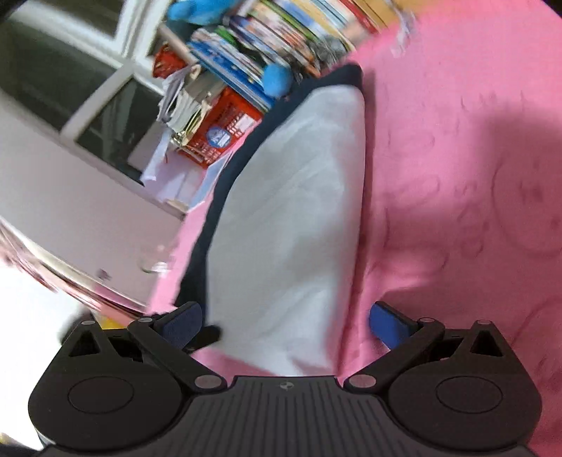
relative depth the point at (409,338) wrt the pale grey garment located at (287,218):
-13.3 centimeters
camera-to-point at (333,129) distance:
21.1 centimeters
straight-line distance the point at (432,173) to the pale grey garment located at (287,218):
11.8 centimeters
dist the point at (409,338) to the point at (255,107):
64.9 centimeters
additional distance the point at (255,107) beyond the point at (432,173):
42.3 centimeters
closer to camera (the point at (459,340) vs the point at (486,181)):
the point at (459,340)
